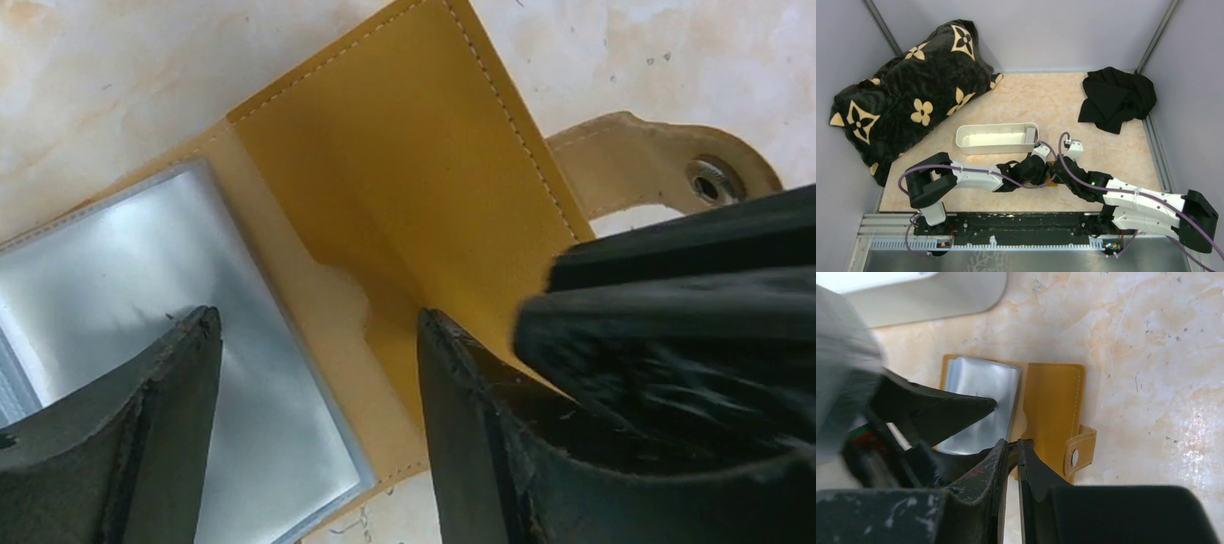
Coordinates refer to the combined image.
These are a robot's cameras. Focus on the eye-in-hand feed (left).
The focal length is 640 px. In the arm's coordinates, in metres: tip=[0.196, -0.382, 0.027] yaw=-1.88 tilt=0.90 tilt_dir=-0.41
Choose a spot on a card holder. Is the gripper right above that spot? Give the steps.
Card holder: pixel (388, 185)
Spot straight below the gripper: (310, 321)
Error right in the picture ≈ 0.015 m
Error up in the picture ≈ 0.032 m
Picture right, in the arm's axes = (cos(yaw), sin(yaw)) = (cos(-1.88), sin(-1.88)) = (-0.304, -0.953)
Picture up, in the arm's axes = (-sin(yaw), cos(yaw)) = (0.953, -0.304)
Move = error right × picture right + error up × picture up = 0.015 × (-0.304, -0.953) + 0.032 × (0.953, -0.304) = (0.026, -0.024) m
Target = tip + move = (0.196, -0.382) + (0.026, -0.024) = (0.222, -0.406) m
Length of the move = √(0.026² + (-0.024)²) = 0.035 m
Lined up (within 0.02 m)? 0.035 ≥ 0.02, so no
